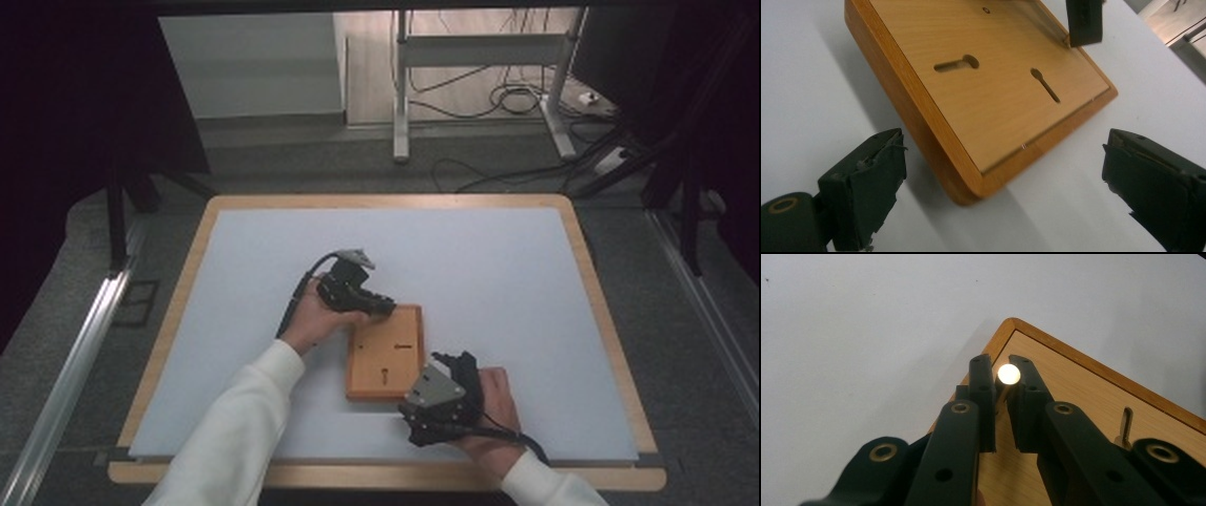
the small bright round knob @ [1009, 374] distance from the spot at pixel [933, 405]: 0.06 m
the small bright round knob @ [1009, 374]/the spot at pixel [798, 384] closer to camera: the small bright round knob @ [1009, 374]
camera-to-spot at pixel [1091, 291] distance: 0.21 m
